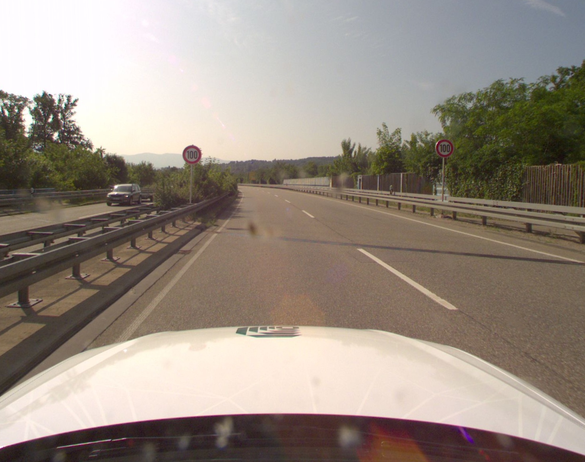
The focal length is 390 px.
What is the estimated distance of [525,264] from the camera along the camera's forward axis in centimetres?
753

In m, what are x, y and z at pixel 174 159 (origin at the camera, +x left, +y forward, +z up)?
(4.80, 15.00, 2.85)

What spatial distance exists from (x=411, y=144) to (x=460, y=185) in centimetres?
625

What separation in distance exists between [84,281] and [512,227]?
1230cm

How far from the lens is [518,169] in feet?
52.3

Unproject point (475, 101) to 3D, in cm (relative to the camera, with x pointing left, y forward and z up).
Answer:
(-899, 1921, 638)

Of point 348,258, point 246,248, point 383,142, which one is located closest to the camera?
point 348,258

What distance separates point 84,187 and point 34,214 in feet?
51.9

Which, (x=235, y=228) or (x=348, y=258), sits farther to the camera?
(x=235, y=228)

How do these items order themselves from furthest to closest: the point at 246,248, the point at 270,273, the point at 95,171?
the point at 95,171, the point at 246,248, the point at 270,273

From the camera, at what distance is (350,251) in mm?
8881

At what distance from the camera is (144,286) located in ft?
19.1

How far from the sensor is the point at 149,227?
336 inches

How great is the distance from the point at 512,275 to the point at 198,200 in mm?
12169

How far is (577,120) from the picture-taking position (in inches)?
668

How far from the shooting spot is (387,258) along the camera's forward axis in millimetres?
8142

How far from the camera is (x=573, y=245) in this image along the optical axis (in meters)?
9.39

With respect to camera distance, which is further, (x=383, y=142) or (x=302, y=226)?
(x=383, y=142)

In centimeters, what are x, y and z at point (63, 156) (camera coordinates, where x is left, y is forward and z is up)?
(2575, 4057, 819)

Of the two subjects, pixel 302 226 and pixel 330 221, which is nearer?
pixel 302 226

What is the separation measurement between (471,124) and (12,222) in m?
21.3

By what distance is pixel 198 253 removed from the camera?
8595 mm

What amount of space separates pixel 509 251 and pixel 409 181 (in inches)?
735
